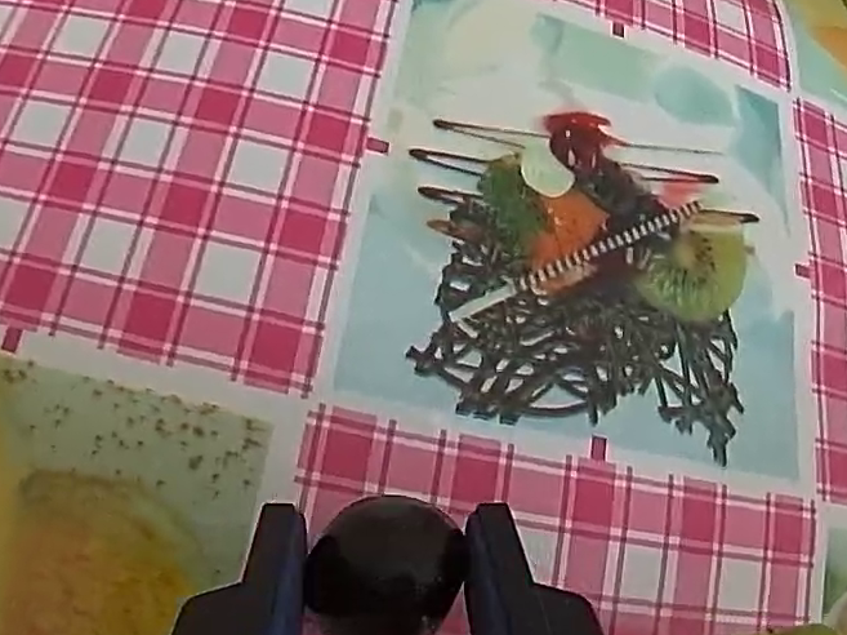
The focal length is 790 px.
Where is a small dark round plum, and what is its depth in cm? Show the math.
Position in the image: (384, 596)
Edge pixels: (327, 524), (441, 624)
Span in pixels = √((441 - 327)² + (624 - 524)²) = 152 px
Actual span ≈ 2.3 cm
Depth = focal length × actual span / span in pixels = 790 × 2.3 / 152 = 12.0 cm
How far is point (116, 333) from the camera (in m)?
0.151
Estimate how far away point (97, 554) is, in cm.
13.6
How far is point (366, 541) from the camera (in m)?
0.117
